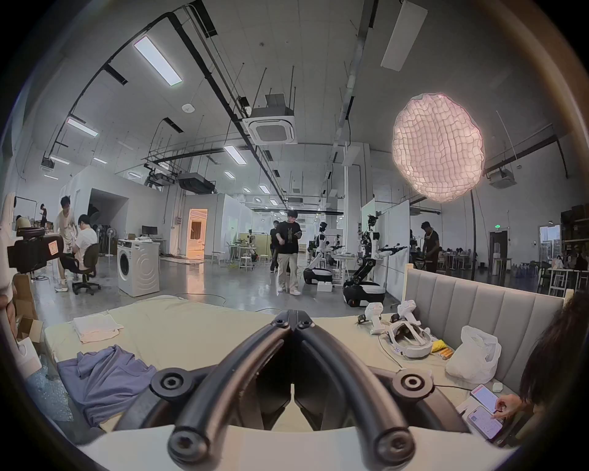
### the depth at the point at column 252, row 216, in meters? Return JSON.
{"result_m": 7.954}

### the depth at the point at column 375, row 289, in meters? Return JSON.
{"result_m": 2.552}

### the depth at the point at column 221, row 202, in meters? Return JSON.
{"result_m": 7.089}

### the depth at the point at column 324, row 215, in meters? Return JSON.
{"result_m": 8.044}

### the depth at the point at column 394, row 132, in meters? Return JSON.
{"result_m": 1.159}

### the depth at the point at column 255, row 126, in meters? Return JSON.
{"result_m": 3.008}

